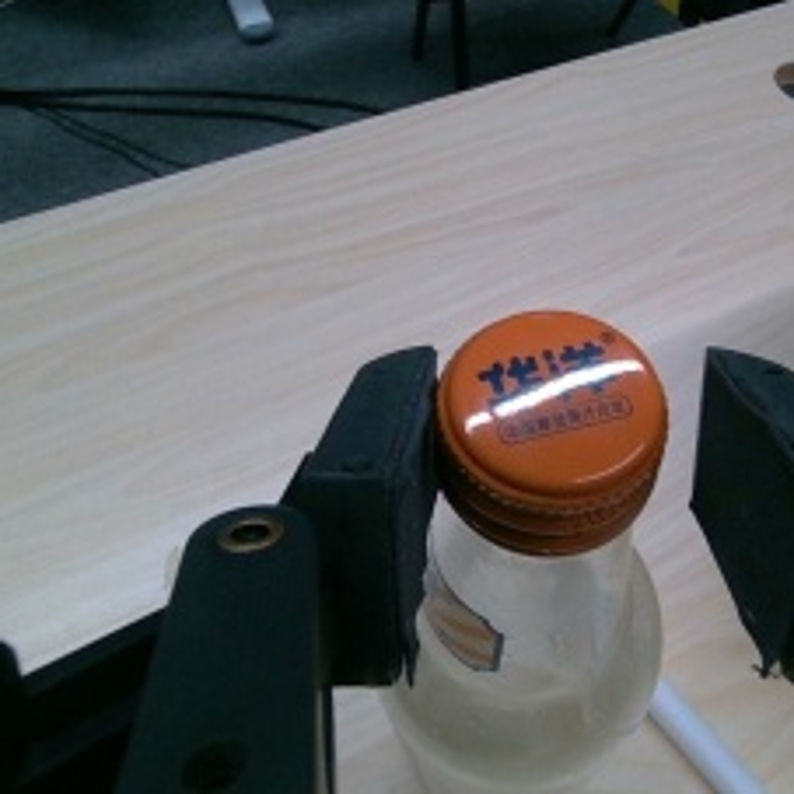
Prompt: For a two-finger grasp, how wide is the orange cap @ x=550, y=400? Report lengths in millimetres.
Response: 27mm

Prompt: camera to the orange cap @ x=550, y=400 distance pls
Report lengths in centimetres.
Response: 9.3cm

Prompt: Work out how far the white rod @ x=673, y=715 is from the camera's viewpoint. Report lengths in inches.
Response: 10.3in

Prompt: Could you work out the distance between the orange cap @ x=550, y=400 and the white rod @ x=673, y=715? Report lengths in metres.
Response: 0.210m

